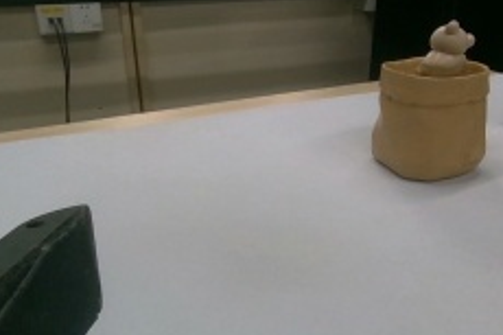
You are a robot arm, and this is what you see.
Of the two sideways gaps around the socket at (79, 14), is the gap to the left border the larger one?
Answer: no
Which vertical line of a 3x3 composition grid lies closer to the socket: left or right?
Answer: left
